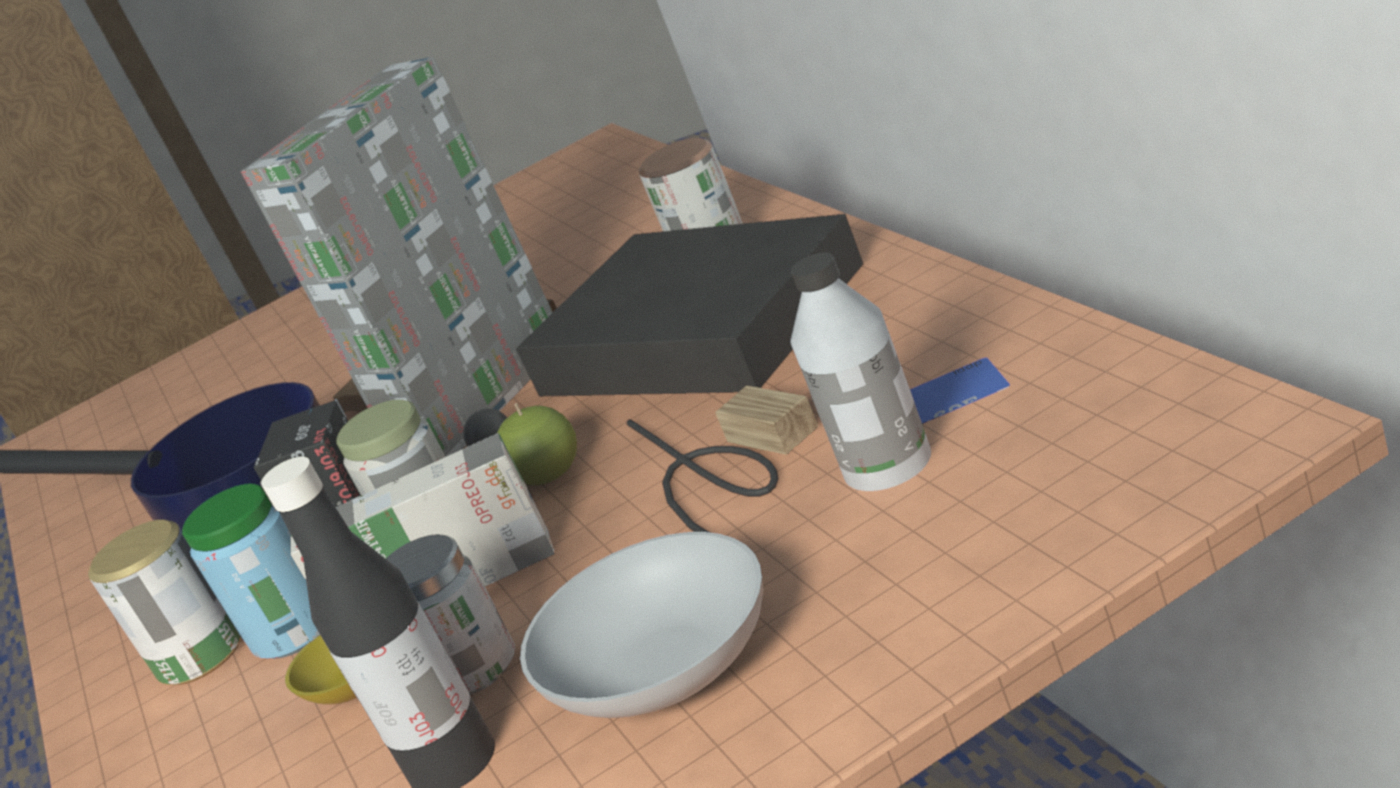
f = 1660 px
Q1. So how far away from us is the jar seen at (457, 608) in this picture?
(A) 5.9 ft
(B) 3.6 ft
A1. B

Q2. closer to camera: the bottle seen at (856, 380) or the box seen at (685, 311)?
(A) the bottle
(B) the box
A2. A

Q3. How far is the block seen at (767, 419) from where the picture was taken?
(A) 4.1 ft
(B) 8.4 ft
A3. A

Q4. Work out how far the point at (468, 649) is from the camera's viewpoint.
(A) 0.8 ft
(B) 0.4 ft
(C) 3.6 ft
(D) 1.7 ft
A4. C

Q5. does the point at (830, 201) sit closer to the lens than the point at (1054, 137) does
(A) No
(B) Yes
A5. A

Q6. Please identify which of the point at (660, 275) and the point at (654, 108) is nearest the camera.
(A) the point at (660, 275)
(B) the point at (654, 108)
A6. A

